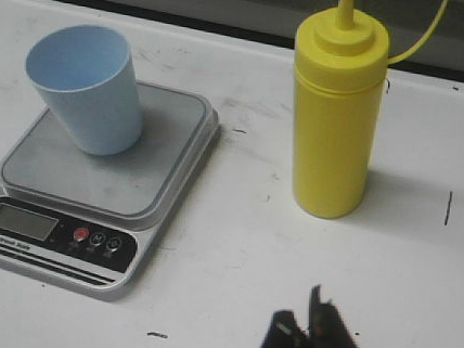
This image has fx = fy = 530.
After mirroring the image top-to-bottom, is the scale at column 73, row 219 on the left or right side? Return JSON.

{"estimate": "left"}

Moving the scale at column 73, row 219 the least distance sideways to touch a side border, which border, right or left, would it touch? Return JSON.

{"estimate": "left"}

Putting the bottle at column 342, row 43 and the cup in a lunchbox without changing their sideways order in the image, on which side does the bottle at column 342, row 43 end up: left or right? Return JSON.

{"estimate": "right"}

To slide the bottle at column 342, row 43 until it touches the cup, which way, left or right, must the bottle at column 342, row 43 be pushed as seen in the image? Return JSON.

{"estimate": "left"}

